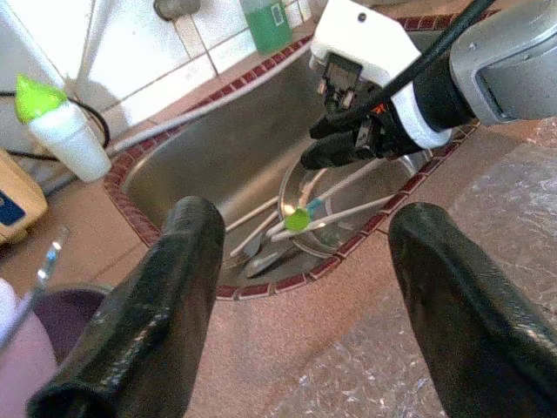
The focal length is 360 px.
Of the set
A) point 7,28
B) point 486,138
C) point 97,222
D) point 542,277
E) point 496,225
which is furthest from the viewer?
point 7,28

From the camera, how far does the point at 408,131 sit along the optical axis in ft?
0.742

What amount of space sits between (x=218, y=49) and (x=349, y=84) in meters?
0.389

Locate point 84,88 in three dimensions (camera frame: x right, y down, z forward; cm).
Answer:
(-25.2, -15.4, 44.6)

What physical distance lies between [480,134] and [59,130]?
0.377 m

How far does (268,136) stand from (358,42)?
12.73 inches

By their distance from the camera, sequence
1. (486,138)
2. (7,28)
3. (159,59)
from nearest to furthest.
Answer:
1. (486,138)
2. (7,28)
3. (159,59)

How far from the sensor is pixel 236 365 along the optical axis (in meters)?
0.170

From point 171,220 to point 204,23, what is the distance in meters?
0.514

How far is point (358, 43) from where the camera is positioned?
8.14 inches

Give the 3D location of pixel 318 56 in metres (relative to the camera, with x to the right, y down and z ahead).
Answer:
(0.023, -0.095, 0.217)

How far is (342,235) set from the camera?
0.342 meters

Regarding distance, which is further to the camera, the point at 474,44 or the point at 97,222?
the point at 97,222

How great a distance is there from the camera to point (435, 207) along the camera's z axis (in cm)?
9.7

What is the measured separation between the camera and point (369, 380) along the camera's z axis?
0.145m

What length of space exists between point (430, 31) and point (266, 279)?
0.363 metres

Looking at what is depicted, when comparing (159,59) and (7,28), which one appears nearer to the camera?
(7,28)

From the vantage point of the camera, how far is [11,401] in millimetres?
117

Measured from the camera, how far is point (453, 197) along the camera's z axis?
0.201m

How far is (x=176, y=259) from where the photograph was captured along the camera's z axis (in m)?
0.071

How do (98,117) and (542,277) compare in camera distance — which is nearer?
(542,277)

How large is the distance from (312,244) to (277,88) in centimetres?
26.3

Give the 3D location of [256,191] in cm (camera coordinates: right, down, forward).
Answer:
(-3.7, -2.6, 51.7)
